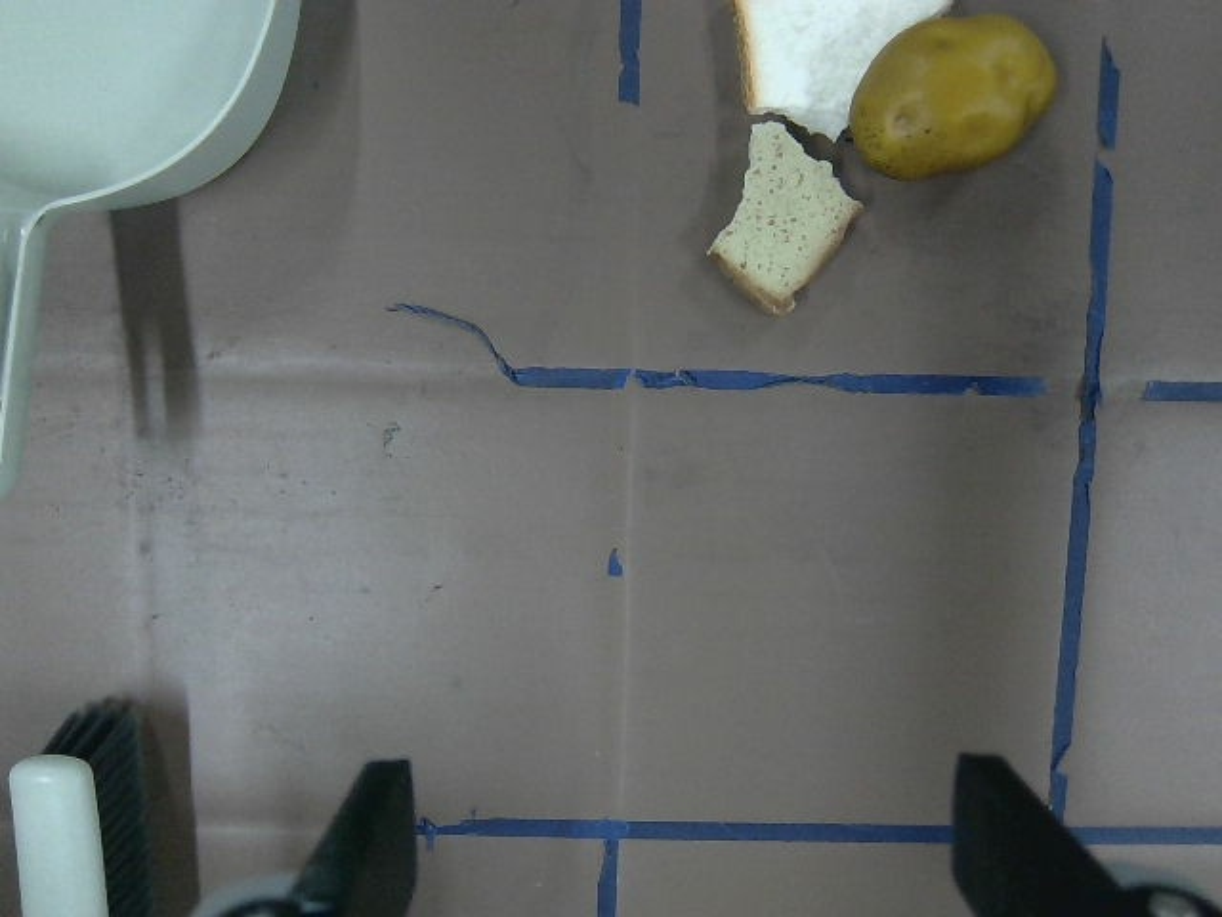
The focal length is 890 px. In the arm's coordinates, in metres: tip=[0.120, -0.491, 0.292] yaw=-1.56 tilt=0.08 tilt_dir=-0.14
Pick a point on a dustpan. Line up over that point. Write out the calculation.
Dustpan: at (134, 104)
Spot straight below the gripper: (634, 550)
Gap right in the picture ≈ -0.240 m
Gap up in the picture ≈ 0.227 m
Picture right, in the arm's axes = (cos(yaw), sin(yaw)) = (cos(-1.56), sin(-1.56)) = (0.011, -1.000)
Picture up, in the arm's axes = (-sin(yaw), cos(yaw)) = (1.000, 0.011)
Move = gap right · picture right + gap up · picture up = -0.240 · (0.011, -1.000) + 0.227 · (1.000, 0.011) = (0.224, 0.242) m
Goal = tip + move = (0.120, -0.491) + (0.224, 0.242) = (0.344, -0.249) m
Distance to move = √(0.224² + 0.242²) = 0.330 m
Lined up to begin with (within 0.02 m)? 0.330 ≥ 0.02, so no
